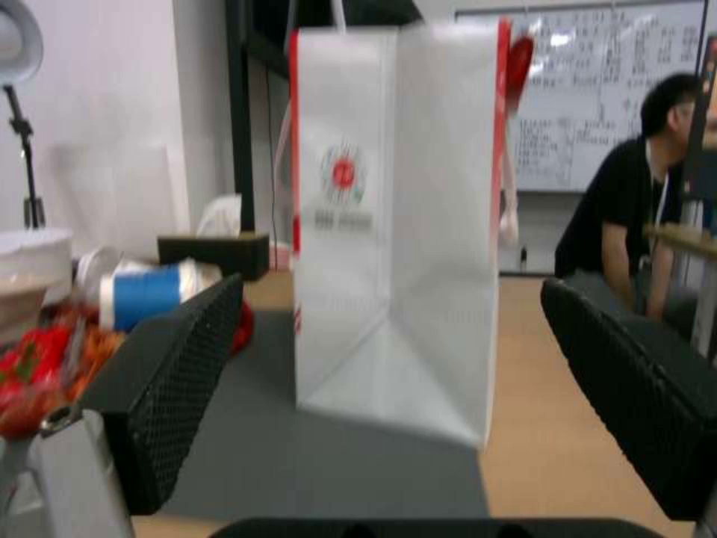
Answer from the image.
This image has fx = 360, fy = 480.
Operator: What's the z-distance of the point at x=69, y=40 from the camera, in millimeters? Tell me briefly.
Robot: Around 841mm.
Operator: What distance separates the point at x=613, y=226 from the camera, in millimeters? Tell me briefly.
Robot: Somewhere near 1462mm.
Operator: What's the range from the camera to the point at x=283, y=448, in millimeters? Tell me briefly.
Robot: Depth: 316mm.
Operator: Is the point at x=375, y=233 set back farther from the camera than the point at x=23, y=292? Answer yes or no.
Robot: no
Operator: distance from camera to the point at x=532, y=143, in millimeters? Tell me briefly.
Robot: Approximately 2389mm.
